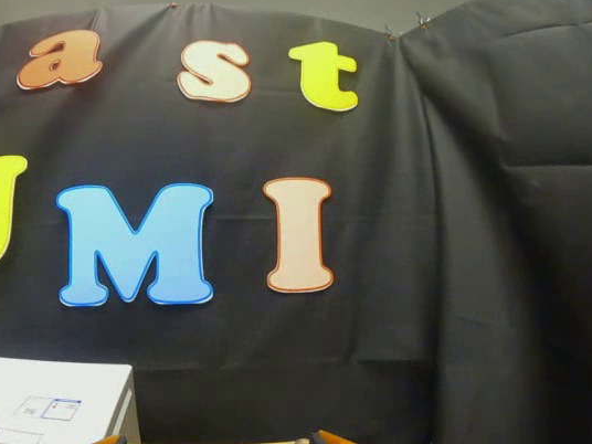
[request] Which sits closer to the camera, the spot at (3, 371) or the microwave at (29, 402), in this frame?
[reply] microwave at (29, 402)
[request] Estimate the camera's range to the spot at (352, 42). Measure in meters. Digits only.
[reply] 0.954
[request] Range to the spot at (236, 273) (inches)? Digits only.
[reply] 29.1
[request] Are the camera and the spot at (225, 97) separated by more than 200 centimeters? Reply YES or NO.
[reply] NO.
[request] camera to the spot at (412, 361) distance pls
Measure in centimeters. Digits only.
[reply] 76.3
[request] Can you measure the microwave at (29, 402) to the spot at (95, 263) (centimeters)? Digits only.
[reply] 38.1
